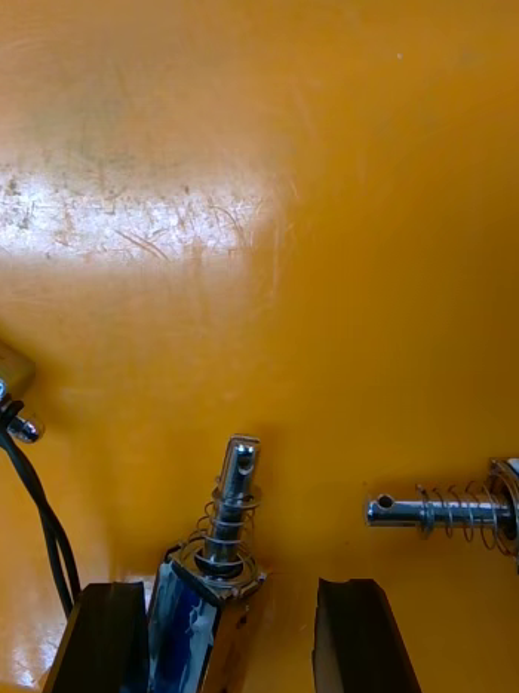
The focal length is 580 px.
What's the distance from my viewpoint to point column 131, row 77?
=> 0.095 m.
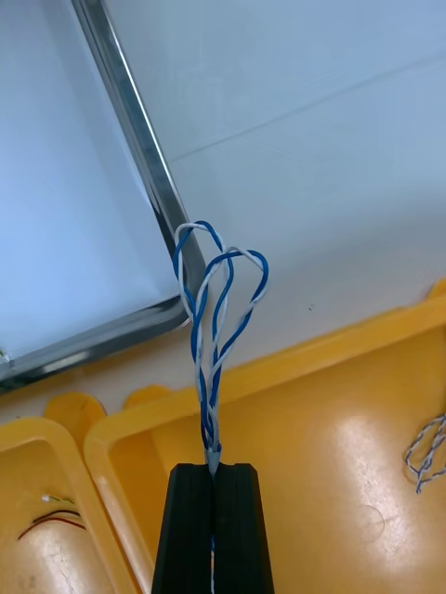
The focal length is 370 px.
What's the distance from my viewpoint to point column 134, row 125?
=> 0.239 m.
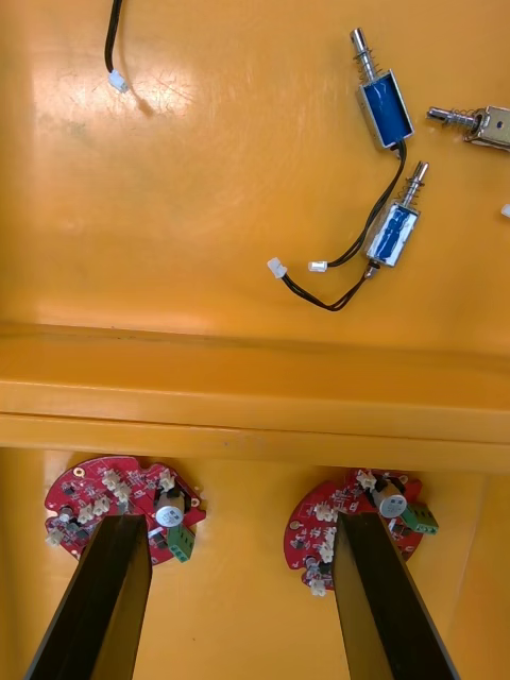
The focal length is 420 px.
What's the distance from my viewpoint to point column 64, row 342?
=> 0.213 m.
